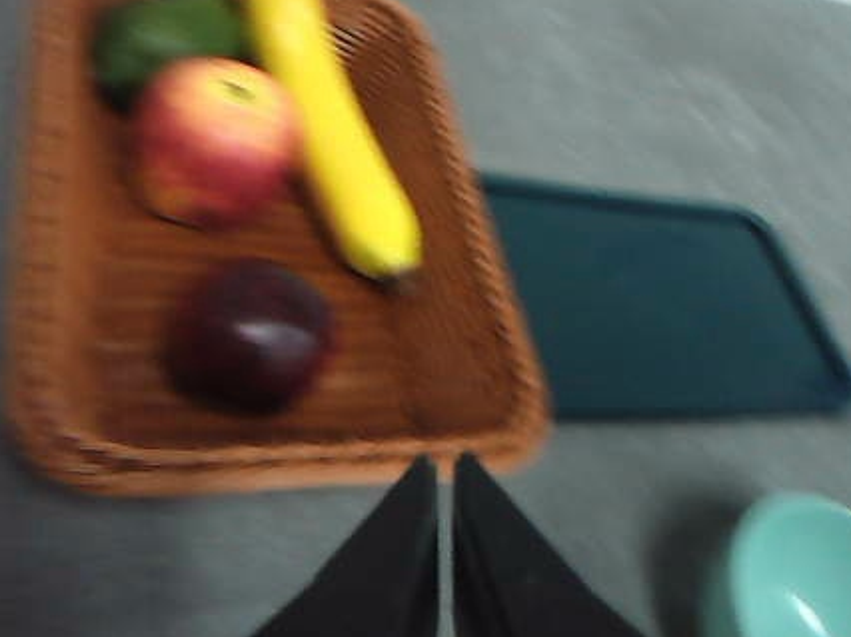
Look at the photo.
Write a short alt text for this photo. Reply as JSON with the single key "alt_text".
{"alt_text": "A blurry view of fruit in a brown woven basket, with a dark tray and a mint-green object nearby"}
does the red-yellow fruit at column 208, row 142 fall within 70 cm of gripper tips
Yes
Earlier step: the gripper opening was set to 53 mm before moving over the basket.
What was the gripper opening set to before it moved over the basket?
The gripper opening was set to 53 mm.
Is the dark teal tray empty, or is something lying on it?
The part of the dark teal tray that can be seen is empty.
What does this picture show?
It shows a brown basket holding several pieces of fruit on a grey surface, with a dark teal tray beside it, part of a mint-green object at the edge and black gripper fingers in front.
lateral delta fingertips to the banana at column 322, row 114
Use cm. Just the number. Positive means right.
-6.0
